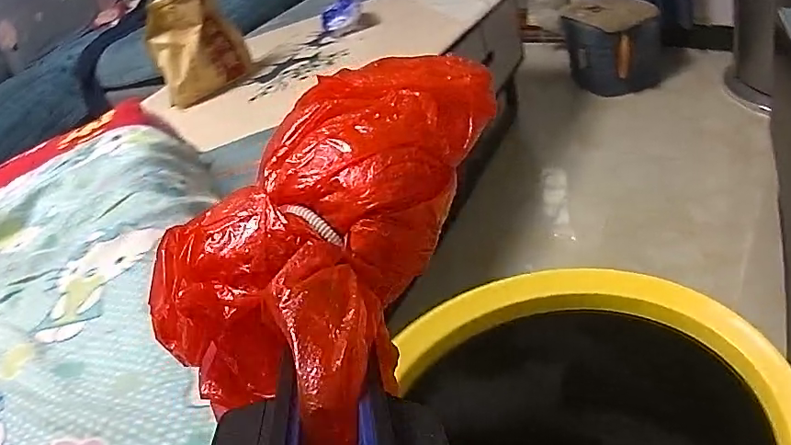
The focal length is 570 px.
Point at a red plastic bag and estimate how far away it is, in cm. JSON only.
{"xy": [251, 280], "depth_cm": 12.1}
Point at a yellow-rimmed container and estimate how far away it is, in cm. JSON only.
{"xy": [551, 376], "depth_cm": 36.1}
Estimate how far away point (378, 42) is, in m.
1.128
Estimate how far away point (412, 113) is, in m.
0.136
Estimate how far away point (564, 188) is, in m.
1.243
